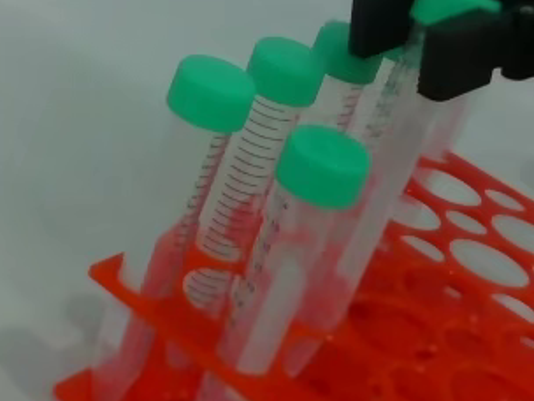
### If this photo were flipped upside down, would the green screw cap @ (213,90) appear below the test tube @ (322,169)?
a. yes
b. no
a

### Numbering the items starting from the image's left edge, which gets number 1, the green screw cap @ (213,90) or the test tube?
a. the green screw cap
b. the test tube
a

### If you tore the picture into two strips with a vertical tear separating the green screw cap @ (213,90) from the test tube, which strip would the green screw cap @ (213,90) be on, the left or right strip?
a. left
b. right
a

